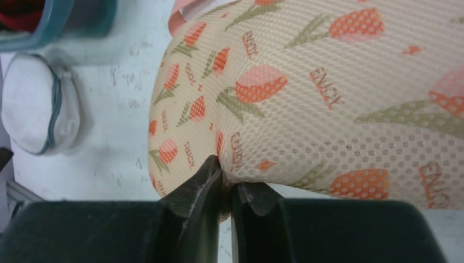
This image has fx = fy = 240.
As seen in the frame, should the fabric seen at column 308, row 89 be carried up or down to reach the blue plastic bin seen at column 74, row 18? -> up
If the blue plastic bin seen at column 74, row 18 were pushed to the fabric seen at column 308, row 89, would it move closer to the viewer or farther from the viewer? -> closer
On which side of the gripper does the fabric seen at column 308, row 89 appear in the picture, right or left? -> right
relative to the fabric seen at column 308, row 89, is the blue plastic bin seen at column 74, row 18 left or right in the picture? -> left
